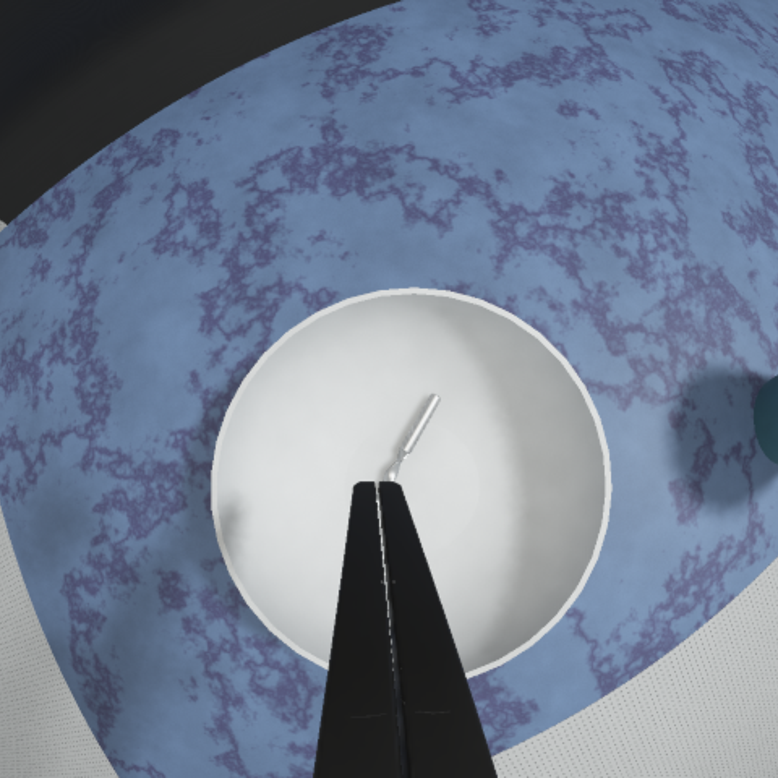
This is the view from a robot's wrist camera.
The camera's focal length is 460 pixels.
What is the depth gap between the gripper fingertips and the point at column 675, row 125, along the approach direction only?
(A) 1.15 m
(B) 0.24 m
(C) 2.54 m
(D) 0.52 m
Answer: (B) 0.24 m
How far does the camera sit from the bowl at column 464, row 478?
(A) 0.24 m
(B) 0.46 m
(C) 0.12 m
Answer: (A) 0.24 m
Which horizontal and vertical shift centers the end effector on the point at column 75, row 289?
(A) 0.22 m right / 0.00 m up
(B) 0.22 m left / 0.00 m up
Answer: (B) 0.22 m left / 0.00 m up
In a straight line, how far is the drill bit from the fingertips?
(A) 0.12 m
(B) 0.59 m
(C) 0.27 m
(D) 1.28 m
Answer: (A) 0.12 m
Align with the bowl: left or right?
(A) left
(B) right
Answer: (B) right
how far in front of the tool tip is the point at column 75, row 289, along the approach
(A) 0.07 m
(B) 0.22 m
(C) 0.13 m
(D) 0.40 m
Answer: (B) 0.22 m
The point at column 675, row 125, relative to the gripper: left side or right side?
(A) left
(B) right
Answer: (B) right
